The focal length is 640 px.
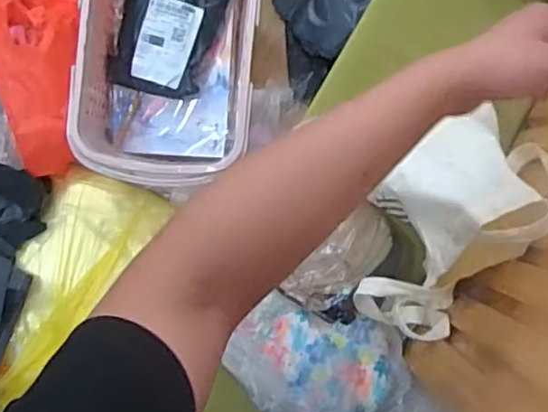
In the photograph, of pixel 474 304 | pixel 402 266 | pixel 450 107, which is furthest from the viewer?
pixel 402 266

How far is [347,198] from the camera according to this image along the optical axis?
0.430 meters

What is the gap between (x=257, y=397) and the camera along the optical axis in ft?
2.996

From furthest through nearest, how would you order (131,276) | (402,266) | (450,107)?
(402,266) > (450,107) > (131,276)

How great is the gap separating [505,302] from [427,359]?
158mm

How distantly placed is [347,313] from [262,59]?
61.2 cm

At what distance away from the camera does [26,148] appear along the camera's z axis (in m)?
1.124

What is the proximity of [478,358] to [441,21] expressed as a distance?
0.497 m

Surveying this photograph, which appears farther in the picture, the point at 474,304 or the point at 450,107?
the point at 474,304

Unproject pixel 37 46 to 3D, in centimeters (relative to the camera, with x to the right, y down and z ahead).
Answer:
(-42.2, -28.4, 111.9)

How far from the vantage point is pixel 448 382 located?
846 millimetres

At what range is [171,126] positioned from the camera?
47.51 inches

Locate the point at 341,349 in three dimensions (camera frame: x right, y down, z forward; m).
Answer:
(0.091, 0.195, 0.896)

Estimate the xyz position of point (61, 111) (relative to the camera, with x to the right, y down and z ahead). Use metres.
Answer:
(-0.378, -0.168, 1.123)

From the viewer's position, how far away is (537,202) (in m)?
0.692

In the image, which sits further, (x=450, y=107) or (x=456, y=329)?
(x=456, y=329)

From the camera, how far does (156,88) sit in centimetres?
116.5

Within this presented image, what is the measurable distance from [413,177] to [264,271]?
1.362 feet

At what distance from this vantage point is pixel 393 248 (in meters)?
0.945

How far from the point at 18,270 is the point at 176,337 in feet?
3.054

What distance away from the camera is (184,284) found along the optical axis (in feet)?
1.246

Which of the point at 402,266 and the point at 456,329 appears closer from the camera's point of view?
the point at 456,329

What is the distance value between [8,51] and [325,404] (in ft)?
2.662
